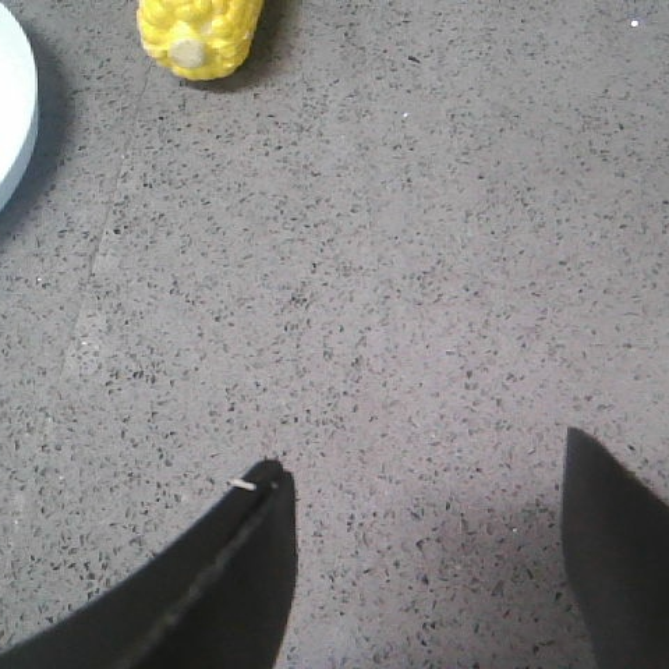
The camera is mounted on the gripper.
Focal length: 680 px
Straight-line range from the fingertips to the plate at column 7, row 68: thirty-one centimetres.
